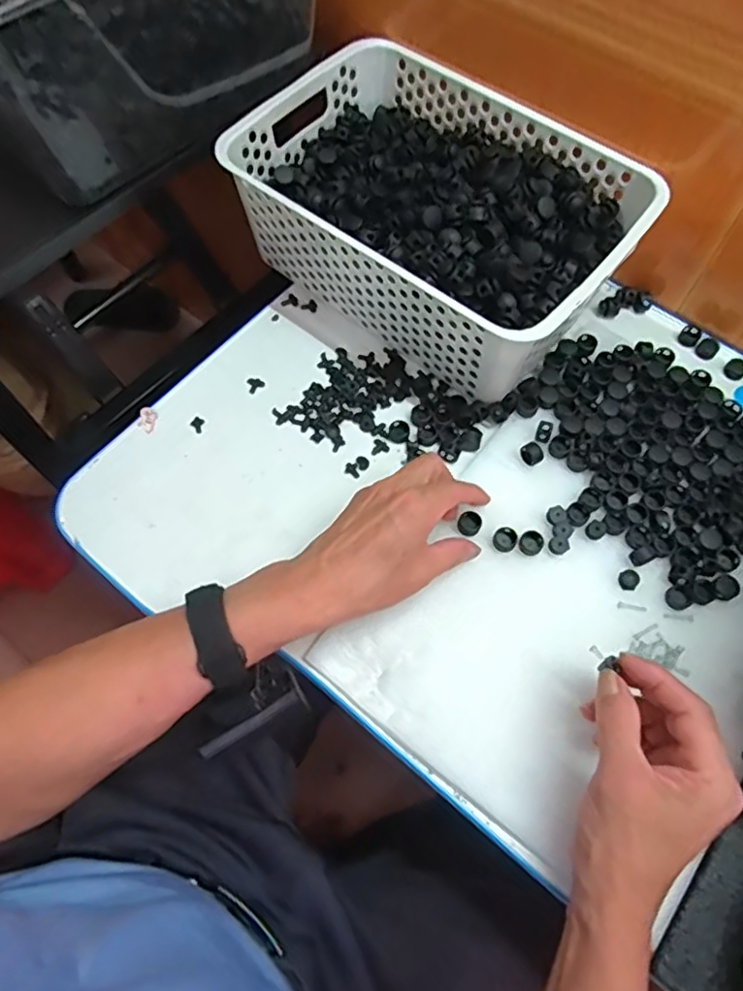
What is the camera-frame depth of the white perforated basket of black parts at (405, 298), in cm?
53.6
